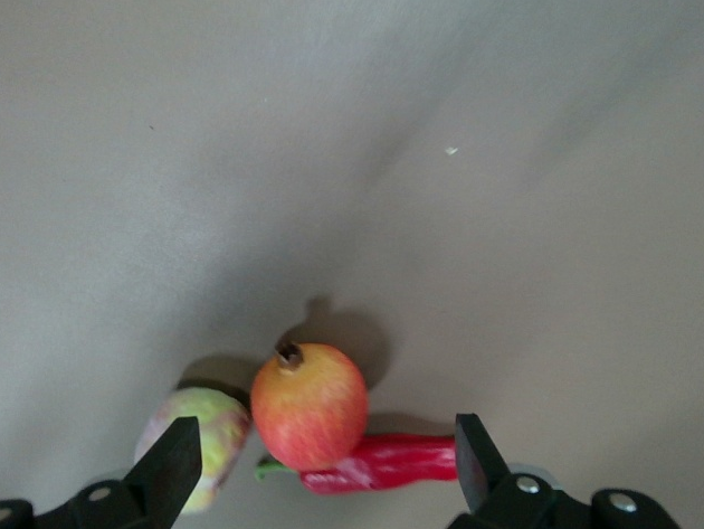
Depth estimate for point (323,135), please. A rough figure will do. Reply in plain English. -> The image puts point (323,135) at a depth of 24 centimeters.
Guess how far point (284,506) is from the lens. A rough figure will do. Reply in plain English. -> The camera is separated from point (284,506) by 36 centimeters.
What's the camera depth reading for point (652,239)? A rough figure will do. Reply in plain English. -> Measured from the camera, point (652,239) is 28 centimeters away.
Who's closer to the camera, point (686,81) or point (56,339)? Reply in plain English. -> Of point (686,81) and point (56,339), the shallower in depth is point (686,81).
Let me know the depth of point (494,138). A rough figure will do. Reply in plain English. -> The distance from the camera to point (494,138) is 25 centimeters.
